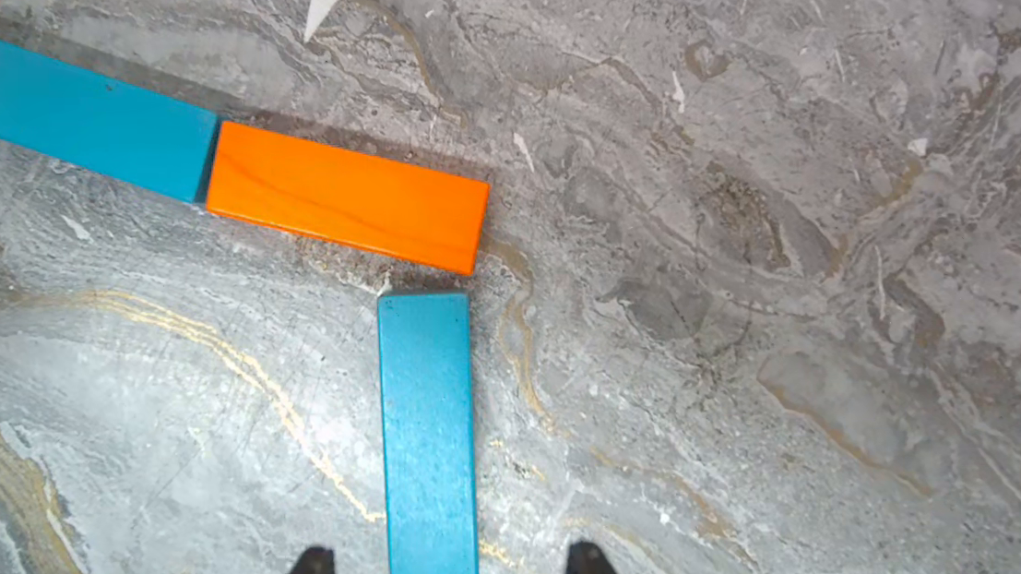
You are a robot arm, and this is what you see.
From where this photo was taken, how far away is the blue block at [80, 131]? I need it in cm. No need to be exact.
About 20 centimetres from the camera.
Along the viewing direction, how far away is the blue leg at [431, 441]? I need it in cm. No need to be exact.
19 centimetres or so.
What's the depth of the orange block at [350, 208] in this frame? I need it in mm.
It's roughly 195 millimetres from the lens.
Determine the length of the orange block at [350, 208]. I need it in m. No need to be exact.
Probably 0.09 metres.
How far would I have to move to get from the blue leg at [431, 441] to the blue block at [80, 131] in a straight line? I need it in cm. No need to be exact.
About 15 centimetres apart.
